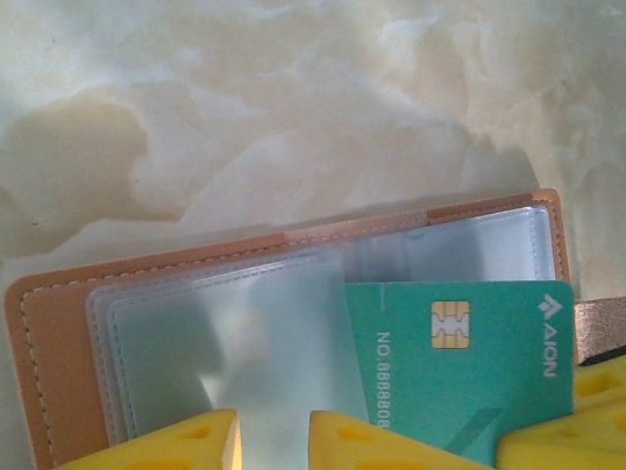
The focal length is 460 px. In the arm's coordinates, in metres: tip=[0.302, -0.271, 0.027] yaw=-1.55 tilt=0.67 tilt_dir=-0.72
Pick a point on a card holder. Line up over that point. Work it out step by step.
Card holder: pixel (54, 367)
Where the gripper would land: (253, 419)
Offset right in the picture: about -0.040 m
Offset up in the picture: about 0.015 m
Picture right, in the arm's axes = (cos(yaw), sin(yaw)) = (cos(-1.55), sin(-1.55)) = (0.021, -1.000)
Picture up, in the arm's axes = (-sin(yaw), cos(yaw)) = (1.000, 0.021)
Move = offset right * picture right + offset up * picture up = -0.040 * (0.021, -1.000) + 0.015 * (1.000, 0.021) = (0.014, 0.040) m
Target = tip + move = (0.302, -0.271) + (0.014, 0.040) = (0.316, -0.231) m
Distance to move = sqrt(0.014^2 + 0.040^2) = 0.042 m
Lined up before the move (within 0.02 m)? 0.042 >= 0.02, so no
